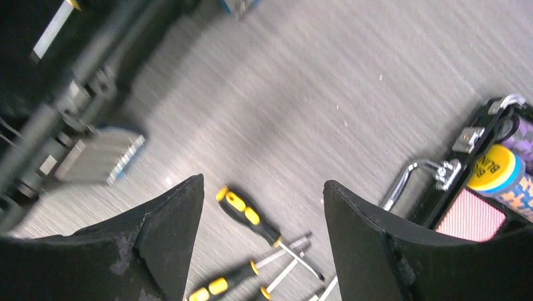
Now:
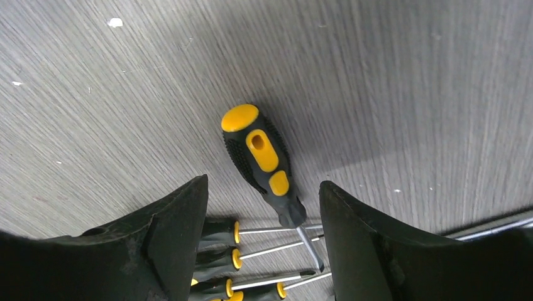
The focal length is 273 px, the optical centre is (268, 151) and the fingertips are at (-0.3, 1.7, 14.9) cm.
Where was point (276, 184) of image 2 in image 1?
[250, 217]
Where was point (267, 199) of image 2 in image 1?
[252, 229]
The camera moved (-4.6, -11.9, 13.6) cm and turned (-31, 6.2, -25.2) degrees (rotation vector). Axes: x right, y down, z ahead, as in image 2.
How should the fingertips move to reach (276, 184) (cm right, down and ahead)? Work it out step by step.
Same point in image 1: (250, 217)
Lens distortion: small
Corrected for the turn = (250, 217) rotated by (31, -6.2, 25.2) degrees = (225, 48)
Parallax in y = 48 - 184 = -136 px
Pixels from centre = 48 - 151 = -103 px
Depth = (focal length * move down - pixels from centre * move ahead) / parallax = (273 * (-11.9) - (-103) * 13.6) / (-136) = (-3248.7 - (-1400.8)) / (-136) = -1847.9 / (-136) = 13.6 cm
Right of the camera = (x - centre x) * depth / focal length = (276 - 268) * 13.6 / 273 = 0.4 cm
Down from the camera = (y - centre y) * depth / focal length = (184 - 151) * 13.6 / 273 = 1.6 cm
From the fingertips = (right, down, depth) - fingertips = (0.4, 1.6, 13.6) - (-0.3, 1.7, 14.9) = (0.7, -0.1, -1.3) cm
Would closing now pinch that exact spot? maybe
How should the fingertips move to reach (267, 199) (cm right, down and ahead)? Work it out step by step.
Same point in image 1: (252, 229)
Lens distortion: small
Corrected for the turn = (252, 229) rotated by (31, -6.2, 25.2) degrees = (223, 61)
Parallax in y = 61 - 199 = -138 px
Pixels from centre = 61 - 151 = -90 px
Depth = (focal length * move down - pixels from centre * move ahead) / parallax = (273 * (-11.9) - (-90) * 13.6) / (-138) = (-3248.7 - (-1224)) / (-138) = -2024.7 / (-138) = 14.7 cm
Right of the camera = (x - centre x) * depth / focal length = (267 - 268) * 14.7 / 273 = -0.1 cm
Down from the camera = (y - centre y) * depth / focal length = (199 - 151) * 14.7 / 273 = 2.6 cm
From the fingertips = (right, down, depth) - fingertips = (-0.1, 2.6, 14.7) - (-0.3, 1.7, 14.9) = (0.2, 0.9, -0.2) cm
Would closing now pinch that exact spot? yes
